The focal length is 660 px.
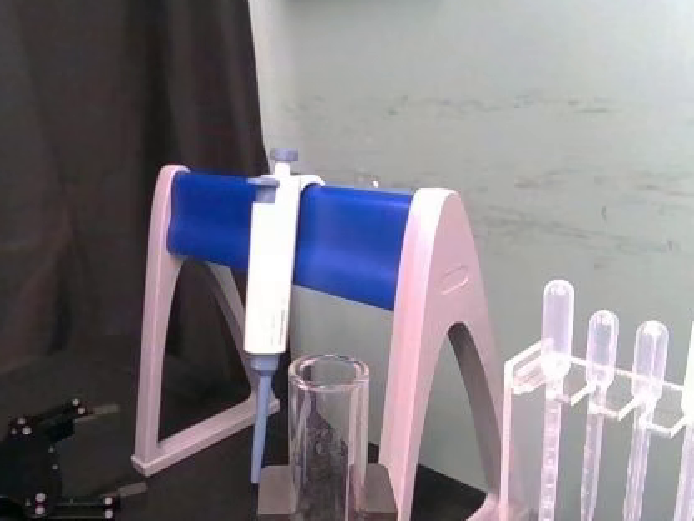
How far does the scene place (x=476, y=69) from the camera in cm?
76.9

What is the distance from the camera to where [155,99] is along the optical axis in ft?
2.88

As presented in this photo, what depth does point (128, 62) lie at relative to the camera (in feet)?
2.77

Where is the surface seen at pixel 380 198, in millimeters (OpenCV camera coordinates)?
(19, -37, 405)

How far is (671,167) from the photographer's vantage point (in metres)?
0.67

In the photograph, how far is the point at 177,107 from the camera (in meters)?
0.89

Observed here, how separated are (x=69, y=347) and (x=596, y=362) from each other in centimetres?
73.7

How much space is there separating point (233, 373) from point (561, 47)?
26.83 inches

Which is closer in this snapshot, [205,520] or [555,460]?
[555,460]

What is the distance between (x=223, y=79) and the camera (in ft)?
3.02

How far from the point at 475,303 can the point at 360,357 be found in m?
0.62

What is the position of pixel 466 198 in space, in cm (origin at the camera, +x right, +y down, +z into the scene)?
(14.4, -7.5, 82.6)

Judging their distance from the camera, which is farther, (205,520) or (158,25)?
(158,25)

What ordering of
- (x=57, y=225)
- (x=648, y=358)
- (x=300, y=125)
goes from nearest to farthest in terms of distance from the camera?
(x=648, y=358) → (x=57, y=225) → (x=300, y=125)

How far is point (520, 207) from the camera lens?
78.6 cm

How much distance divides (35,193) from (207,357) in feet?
1.24

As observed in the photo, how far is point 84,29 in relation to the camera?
0.80 m

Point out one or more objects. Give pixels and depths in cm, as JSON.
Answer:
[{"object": "test tube", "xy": [323, 446], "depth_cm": 14.1}]
